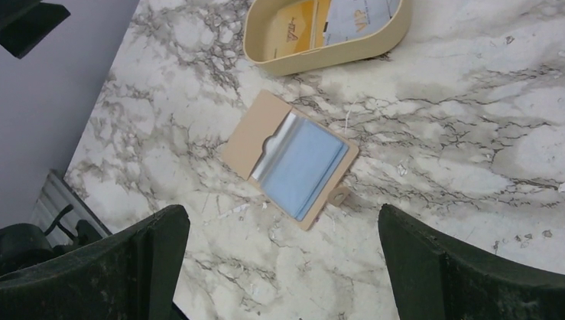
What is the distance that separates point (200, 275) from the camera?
0.420 metres

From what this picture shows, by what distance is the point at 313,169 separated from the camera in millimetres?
363

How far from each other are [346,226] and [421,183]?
0.083 meters

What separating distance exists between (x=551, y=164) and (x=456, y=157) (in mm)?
68

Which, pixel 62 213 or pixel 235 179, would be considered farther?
pixel 62 213

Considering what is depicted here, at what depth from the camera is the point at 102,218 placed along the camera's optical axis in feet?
1.877

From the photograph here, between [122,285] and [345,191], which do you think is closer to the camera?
[122,285]

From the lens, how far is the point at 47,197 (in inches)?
27.52

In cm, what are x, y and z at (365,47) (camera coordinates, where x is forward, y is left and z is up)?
(32.9, -8.2, 11.1)

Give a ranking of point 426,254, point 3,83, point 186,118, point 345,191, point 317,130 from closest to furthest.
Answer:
point 426,254
point 345,191
point 317,130
point 186,118
point 3,83

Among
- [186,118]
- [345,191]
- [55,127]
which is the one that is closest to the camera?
[345,191]

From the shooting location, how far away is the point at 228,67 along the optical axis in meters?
0.476

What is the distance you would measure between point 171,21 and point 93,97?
274 mm

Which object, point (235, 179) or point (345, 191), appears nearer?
point (345, 191)

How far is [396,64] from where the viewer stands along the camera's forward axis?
0.337 metres

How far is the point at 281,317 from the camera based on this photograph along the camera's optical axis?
0.345 meters

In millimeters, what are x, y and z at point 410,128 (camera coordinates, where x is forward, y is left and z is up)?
(314, -123, 30)

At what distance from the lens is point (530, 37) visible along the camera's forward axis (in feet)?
0.902

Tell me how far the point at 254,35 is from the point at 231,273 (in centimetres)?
29.2

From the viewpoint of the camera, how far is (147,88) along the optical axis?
1.906ft

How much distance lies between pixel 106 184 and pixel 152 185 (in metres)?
0.131

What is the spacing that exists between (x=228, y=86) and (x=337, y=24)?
175 millimetres

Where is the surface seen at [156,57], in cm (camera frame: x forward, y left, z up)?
(58.6, 21.8, 17.8)
